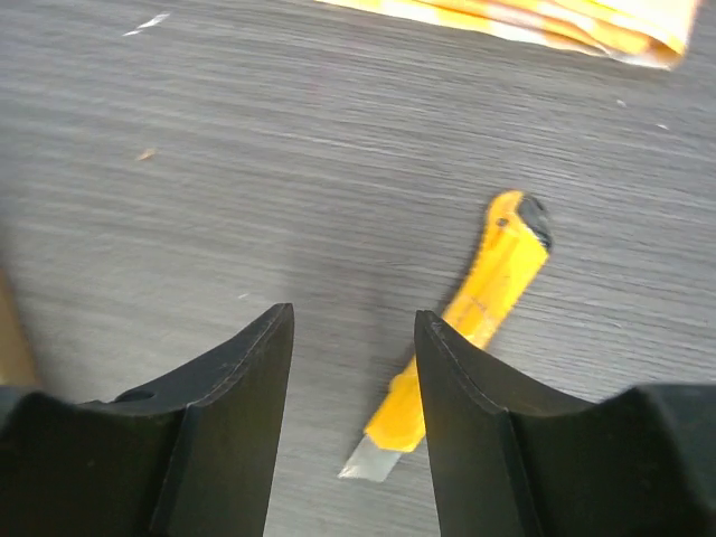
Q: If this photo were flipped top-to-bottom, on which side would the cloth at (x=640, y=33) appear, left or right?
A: Right.
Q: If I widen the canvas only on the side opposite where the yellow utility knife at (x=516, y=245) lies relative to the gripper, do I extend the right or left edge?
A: Left.
